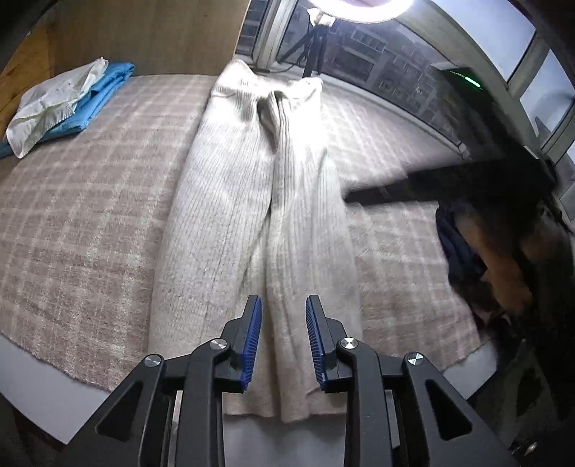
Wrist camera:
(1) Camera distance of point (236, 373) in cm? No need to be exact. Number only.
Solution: 7
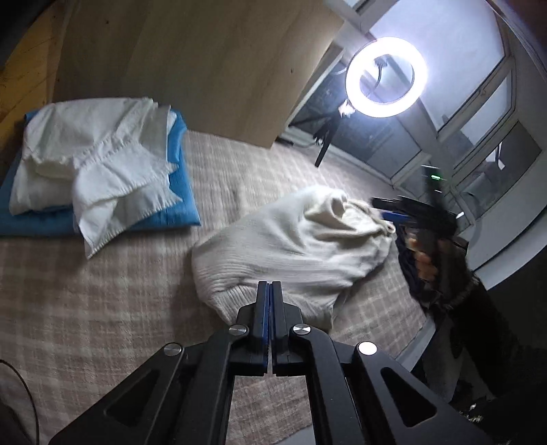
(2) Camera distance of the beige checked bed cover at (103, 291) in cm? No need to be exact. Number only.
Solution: 15
